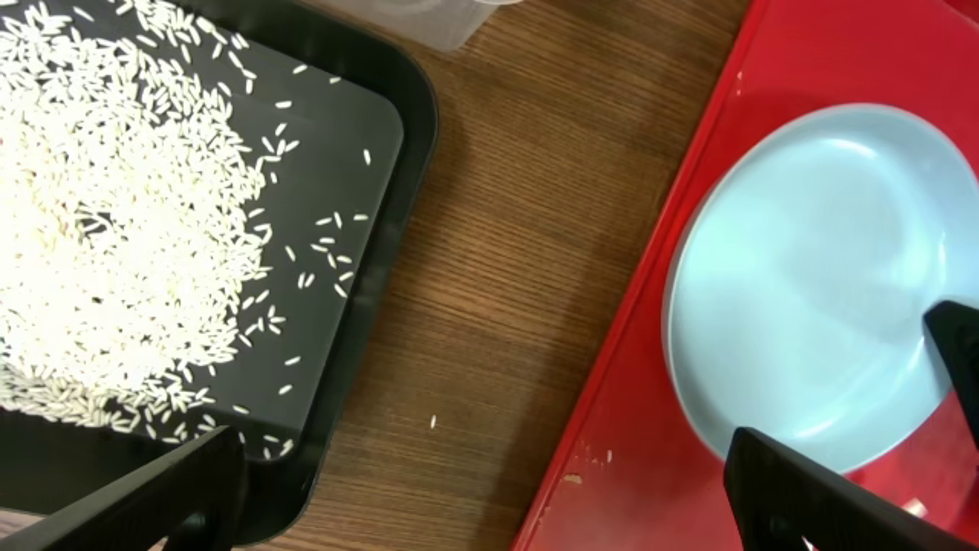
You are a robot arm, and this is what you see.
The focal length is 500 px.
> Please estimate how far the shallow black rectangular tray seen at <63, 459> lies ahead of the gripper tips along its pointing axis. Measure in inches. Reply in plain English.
In the pointing direction, the distance still to close between the jaws and the shallow black rectangular tray seen at <63, 459> is 2.6 in.
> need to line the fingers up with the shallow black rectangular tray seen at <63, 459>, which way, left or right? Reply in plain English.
With respect to the fingers, the shallow black rectangular tray seen at <63, 459> is located on the left.
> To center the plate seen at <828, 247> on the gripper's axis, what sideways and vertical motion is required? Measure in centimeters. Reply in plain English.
In the tool frame, pointing the fingers straight at the plate seen at <828, 247> calls for a shift of 17.0 cm right and 2.3 cm down.
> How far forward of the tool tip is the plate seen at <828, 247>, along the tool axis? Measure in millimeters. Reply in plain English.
The remaining forward travel before the fingers are even with the plate seen at <828, 247> is 160 mm.
